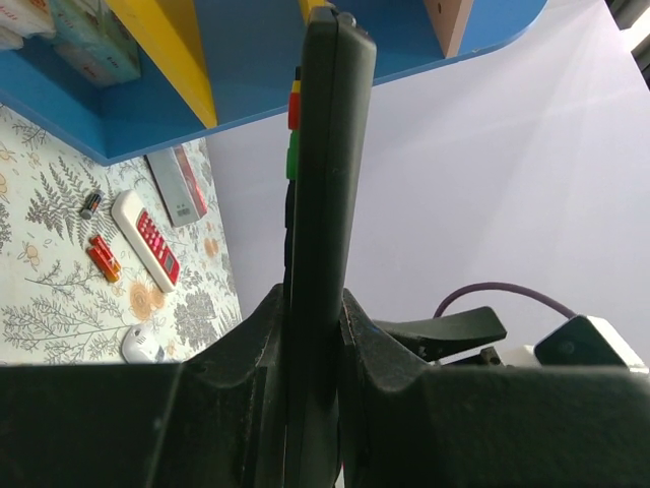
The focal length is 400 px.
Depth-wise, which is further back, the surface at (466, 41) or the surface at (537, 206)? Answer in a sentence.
Of the surface at (466, 41) and the surface at (537, 206), the more distant from the viewpoint is the surface at (537, 206).
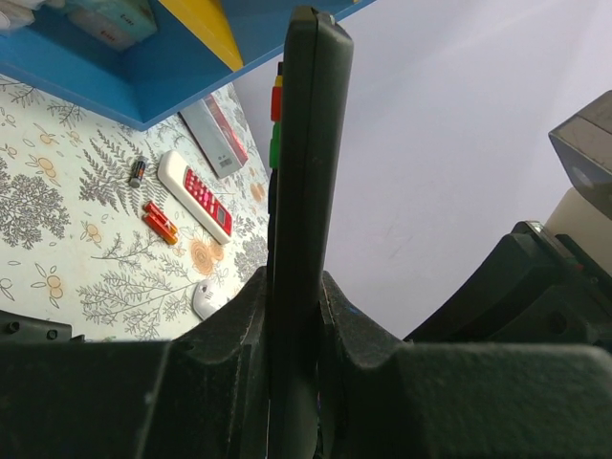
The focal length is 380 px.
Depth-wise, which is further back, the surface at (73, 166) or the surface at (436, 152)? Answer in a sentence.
Of the surface at (73, 166) and the surface at (436, 152), the more distant from the viewpoint is the surface at (436, 152).
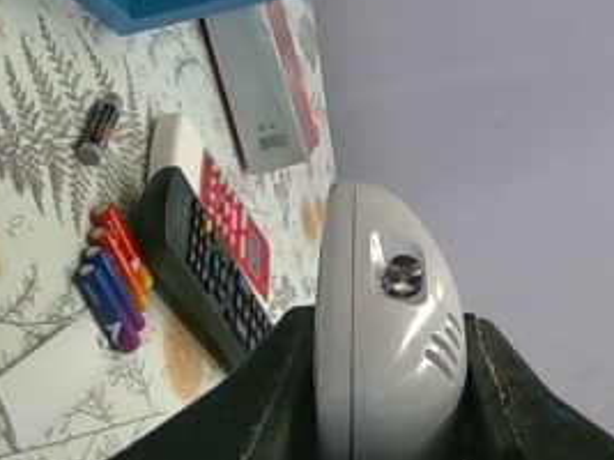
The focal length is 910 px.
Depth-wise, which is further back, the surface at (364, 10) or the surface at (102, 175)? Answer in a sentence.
Of the surface at (364, 10) and the surface at (102, 175), the more distant from the viewpoint is the surface at (364, 10).
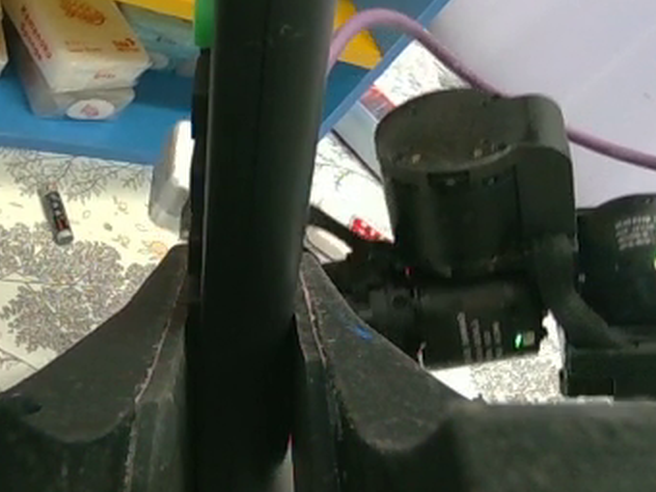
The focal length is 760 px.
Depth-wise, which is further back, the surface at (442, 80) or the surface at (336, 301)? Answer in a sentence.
Of the surface at (442, 80) and the surface at (336, 301), the more distant from the viewpoint is the surface at (442, 80).
